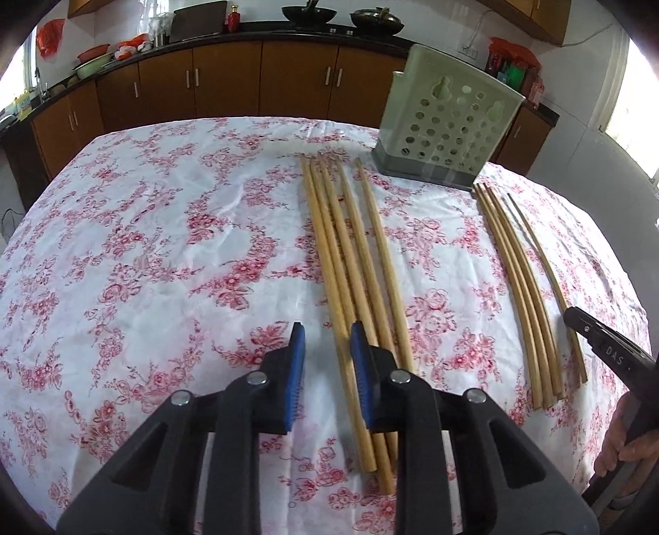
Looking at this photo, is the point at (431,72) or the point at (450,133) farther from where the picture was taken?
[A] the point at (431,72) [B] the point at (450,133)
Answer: [B]
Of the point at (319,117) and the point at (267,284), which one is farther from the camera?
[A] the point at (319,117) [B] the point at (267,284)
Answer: [A]
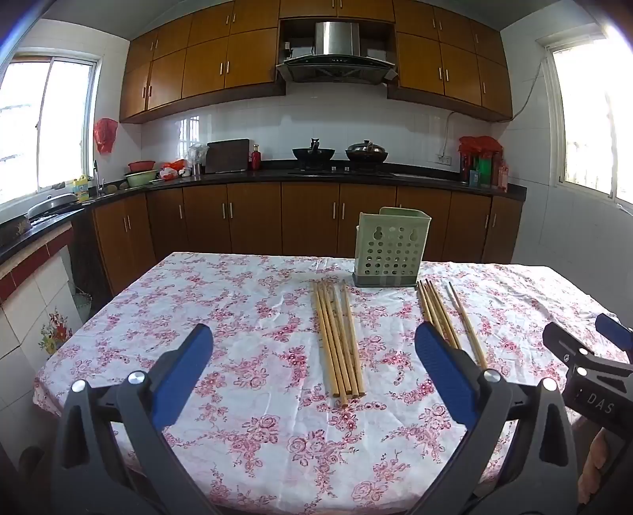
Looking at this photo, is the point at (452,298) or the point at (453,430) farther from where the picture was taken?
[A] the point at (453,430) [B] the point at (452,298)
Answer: [B]
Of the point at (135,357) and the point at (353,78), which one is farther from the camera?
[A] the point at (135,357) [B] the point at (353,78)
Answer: [B]
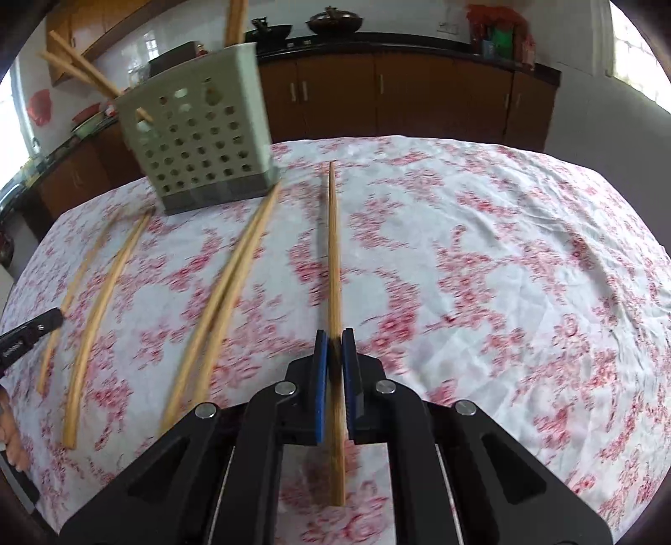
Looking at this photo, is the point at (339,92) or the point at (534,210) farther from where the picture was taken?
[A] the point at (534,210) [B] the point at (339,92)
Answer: [B]
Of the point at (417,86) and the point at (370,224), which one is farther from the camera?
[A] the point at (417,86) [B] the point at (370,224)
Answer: [A]
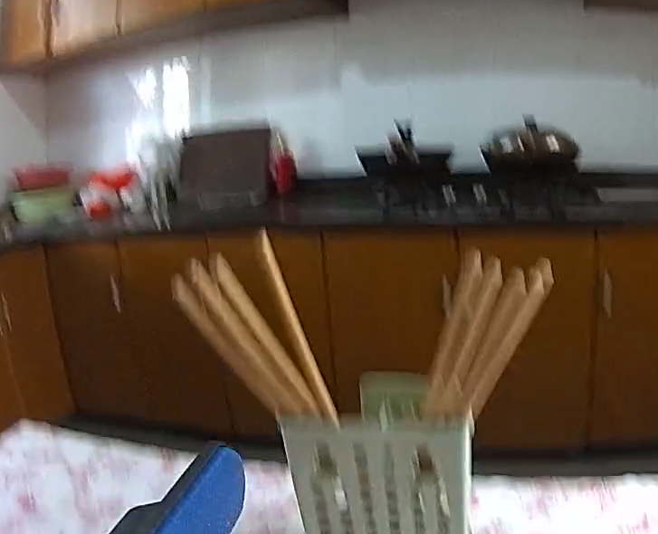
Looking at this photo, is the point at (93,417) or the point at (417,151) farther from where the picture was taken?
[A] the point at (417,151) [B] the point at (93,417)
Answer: [B]
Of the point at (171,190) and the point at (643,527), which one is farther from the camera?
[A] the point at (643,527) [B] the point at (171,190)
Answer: [B]
